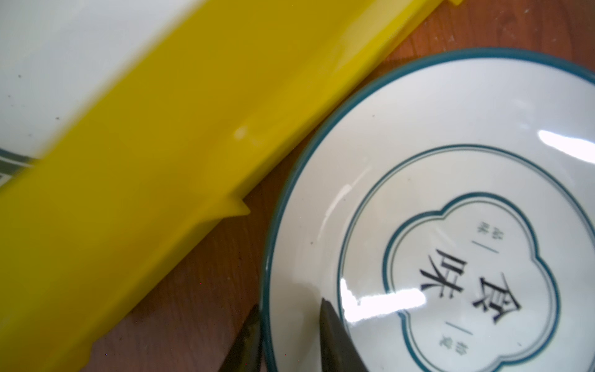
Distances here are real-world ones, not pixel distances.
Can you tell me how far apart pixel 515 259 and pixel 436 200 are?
0.157ft

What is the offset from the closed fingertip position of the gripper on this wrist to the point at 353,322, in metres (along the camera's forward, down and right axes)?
(0.007, 0.008, 0.030)

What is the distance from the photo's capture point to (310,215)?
0.322 ft

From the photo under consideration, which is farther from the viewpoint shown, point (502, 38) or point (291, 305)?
point (502, 38)

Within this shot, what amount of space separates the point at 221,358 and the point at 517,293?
6.11 inches

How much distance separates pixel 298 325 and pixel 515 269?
11.2 centimetres

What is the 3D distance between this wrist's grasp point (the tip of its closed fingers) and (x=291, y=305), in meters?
0.004

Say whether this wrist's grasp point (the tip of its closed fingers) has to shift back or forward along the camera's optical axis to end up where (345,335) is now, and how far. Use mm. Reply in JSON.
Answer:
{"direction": "back", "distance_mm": 22}

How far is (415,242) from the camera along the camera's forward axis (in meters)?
0.106

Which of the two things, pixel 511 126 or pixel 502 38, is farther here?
pixel 502 38

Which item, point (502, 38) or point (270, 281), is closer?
point (270, 281)

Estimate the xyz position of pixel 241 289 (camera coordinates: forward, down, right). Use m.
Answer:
(0.114, 0.049, -0.028)

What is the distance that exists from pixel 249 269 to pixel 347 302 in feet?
0.175

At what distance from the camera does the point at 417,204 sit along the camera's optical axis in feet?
0.349

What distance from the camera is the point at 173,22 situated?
4.03 inches

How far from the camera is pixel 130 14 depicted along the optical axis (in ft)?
0.339

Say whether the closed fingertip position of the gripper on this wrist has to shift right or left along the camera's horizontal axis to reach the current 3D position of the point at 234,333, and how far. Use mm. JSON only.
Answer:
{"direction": "left", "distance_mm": 30}

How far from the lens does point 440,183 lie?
0.349 feet

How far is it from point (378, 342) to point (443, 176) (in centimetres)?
8.3

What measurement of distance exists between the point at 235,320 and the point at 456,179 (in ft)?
0.443

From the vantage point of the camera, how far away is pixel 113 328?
0.111 meters

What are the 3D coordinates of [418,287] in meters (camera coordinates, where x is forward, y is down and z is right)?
(0.105, 0.044, 0.063)

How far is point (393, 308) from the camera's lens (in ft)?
0.338

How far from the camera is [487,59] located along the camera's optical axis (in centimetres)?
9.7

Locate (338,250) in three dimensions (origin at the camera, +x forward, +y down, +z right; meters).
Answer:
(0.103, 0.026, 0.022)
